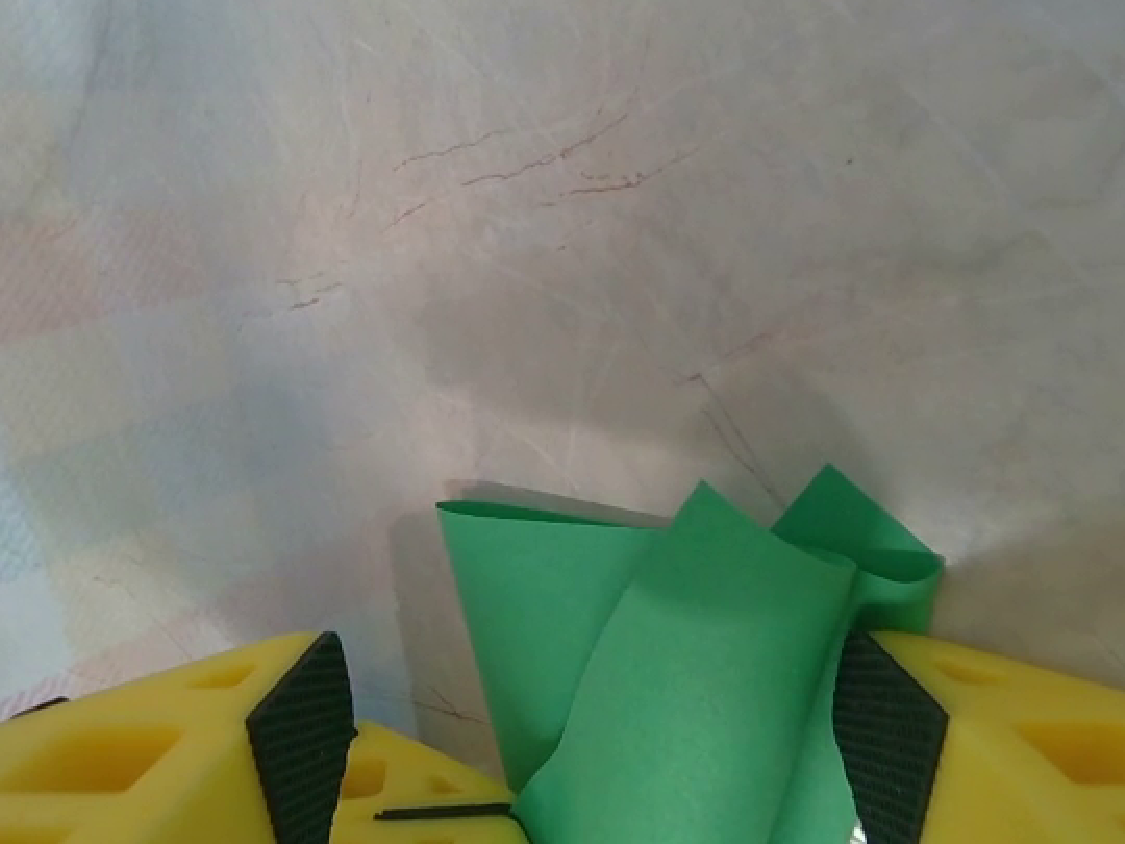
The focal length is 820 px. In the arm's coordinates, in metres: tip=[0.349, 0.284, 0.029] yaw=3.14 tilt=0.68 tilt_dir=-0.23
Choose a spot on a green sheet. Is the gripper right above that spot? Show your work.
Green sheet: at (659, 663)
Going straight down, the gripper lands at: (645, 629)
Gap right in the picture ≈ 0.003 m
Gap up in the picture ≈ -0.004 m
Picture right, in the arm's axes = (cos(yaw), sin(yaw)) = (cos(3.14), sin(3.14)) = (-1.000, 0.002)
Picture up, in the arm's axes = (-sin(yaw), cos(yaw)) = (-0.002, -1.000)
Move = gap right * picture right + gap up * picture up = 0.003 * (-1.000, 0.002) + (-0.004) * (-0.002, -1.000) = (-0.003, 0.004) m
New position = tip + move = (0.349, 0.284) + (-0.003, 0.004) = (0.346, 0.288) m
Distance to move = sqrt((-0.003)^2 + 0.004^2) = 0.005 m
Lined up (within 0.02 m)? 0.005 < 0.02, so yes
